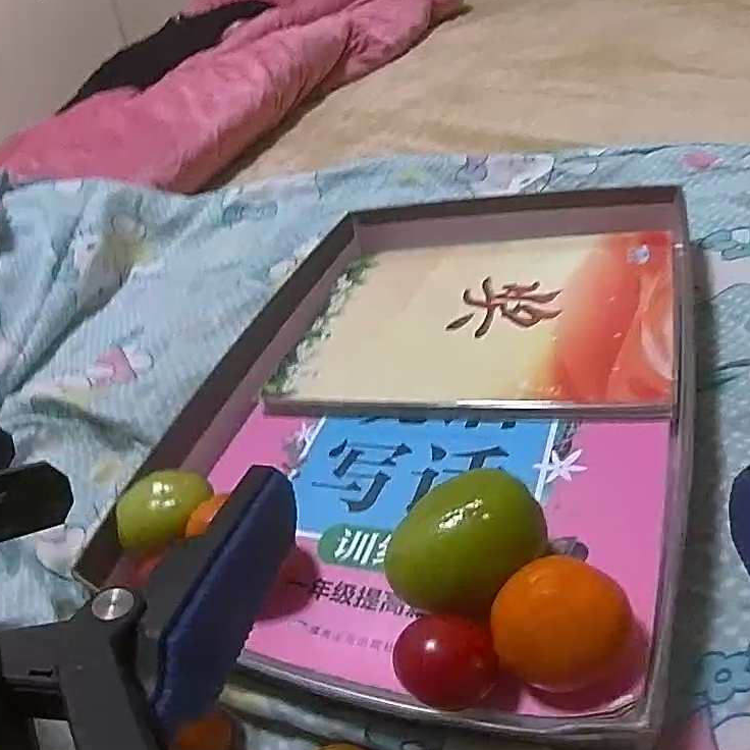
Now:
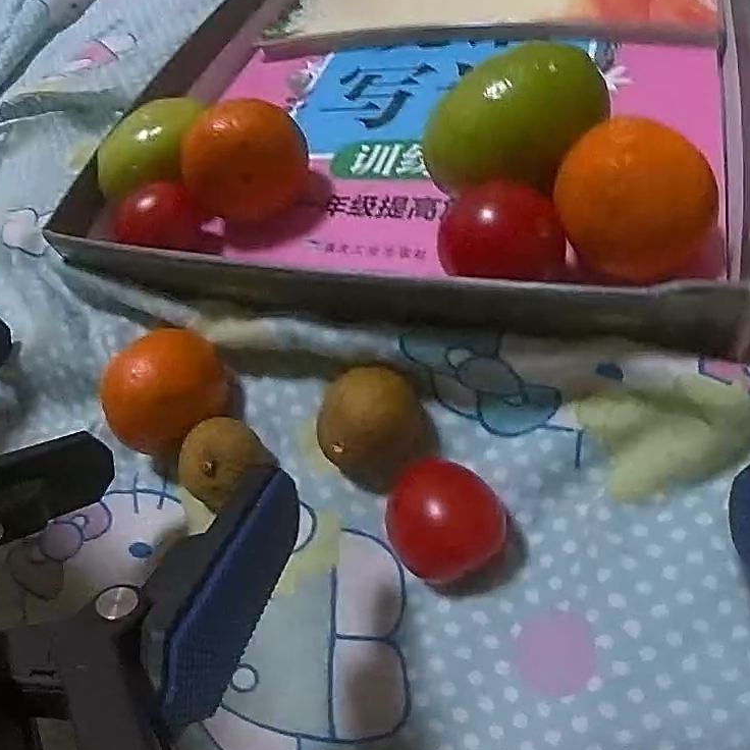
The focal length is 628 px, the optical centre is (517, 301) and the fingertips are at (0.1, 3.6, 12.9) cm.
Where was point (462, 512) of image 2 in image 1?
out of view
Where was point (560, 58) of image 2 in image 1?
[501, 495]
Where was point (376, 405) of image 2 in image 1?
out of view
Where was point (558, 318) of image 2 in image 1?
[489, 733]
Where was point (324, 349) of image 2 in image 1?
[306, 726]
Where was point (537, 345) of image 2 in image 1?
[476, 744]
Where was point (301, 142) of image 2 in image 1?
[292, 515]
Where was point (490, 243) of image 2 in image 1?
[433, 669]
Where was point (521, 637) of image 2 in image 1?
out of view
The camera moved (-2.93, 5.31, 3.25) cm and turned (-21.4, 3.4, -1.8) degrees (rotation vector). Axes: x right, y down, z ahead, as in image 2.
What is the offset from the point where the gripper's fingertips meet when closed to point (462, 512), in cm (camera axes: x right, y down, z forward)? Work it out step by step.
Match in image 1: out of view, so can't triangulate
Estimated depth ≈ 12.9 cm
Right of the camera ≈ -1.2 cm
Down from the camera ≈ 4.5 cm
From the fingertips = (right, down, depth) - fingertips = (-1.2, 4.5, 12.9) - (0.1, 3.6, 12.9) = (-1.3, 0.9, 0.0) cm
Would closing now pinch that exact spot? yes
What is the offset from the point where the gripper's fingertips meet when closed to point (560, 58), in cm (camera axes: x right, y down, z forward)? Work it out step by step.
Match in image 1: (501, 495)
Lens distortion: too large to triangulate
Estimated depth ≈ 15.9 cm
Right of the camera ≈ 1.2 cm
Down from the camera ≈ -6.5 cm
From the fingertips = (right, down, depth) - fingertips = (1.2, -6.5, 15.9) - (0.1, 3.6, 12.9) = (1.1, -10.1, 3.0) cm
Would closing now pinch that exact spot? no
